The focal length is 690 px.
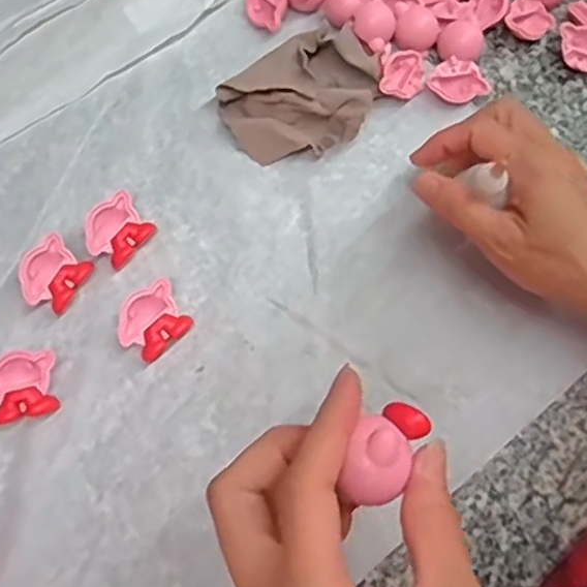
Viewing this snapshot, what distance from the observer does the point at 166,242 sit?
0.40 metres

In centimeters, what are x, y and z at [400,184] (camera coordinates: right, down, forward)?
(6.4, -6.6, 40.9)

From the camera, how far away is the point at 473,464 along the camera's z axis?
367mm

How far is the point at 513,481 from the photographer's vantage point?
36.5cm

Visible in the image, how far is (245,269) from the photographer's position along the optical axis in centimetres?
39.0

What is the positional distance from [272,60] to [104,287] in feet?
0.56

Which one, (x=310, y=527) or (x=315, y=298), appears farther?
(x=315, y=298)

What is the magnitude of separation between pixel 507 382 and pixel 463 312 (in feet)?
0.14

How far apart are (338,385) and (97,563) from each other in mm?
177

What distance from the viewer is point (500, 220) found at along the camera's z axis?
342 millimetres

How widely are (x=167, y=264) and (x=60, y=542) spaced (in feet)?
0.48

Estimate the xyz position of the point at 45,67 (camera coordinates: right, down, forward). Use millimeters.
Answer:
(-153, -140, 411)

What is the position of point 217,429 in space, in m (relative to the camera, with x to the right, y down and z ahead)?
(-0.039, 0.067, 0.367)

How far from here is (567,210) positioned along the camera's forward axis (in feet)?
1.08

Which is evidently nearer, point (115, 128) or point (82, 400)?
point (82, 400)

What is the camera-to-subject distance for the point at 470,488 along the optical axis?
1.195 feet

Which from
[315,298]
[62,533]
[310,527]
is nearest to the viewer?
[310,527]

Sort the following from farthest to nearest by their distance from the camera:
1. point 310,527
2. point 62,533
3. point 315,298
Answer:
point 315,298, point 62,533, point 310,527

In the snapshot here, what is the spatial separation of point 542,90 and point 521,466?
0.751 feet

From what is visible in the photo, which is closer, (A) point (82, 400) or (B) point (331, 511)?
(B) point (331, 511)

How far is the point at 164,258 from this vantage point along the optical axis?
0.39m

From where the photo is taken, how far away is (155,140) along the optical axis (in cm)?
41.3

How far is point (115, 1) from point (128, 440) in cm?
27.1
